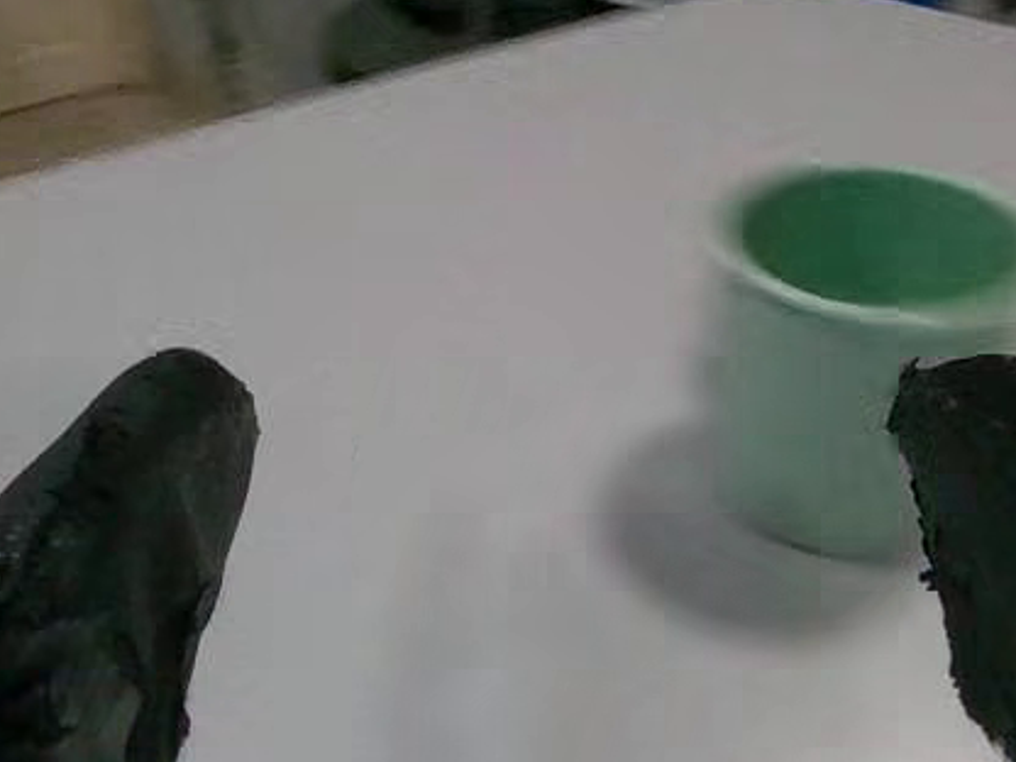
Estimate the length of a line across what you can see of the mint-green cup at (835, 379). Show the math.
Real span ≈ 11.2 cm
Endpoints: (774, 539), (915, 174)
Apparent span = √((915 − 774)² + (539 − 174)²) = 391 px
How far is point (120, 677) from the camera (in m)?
0.070
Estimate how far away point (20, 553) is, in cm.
6.5
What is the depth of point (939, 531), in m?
0.096
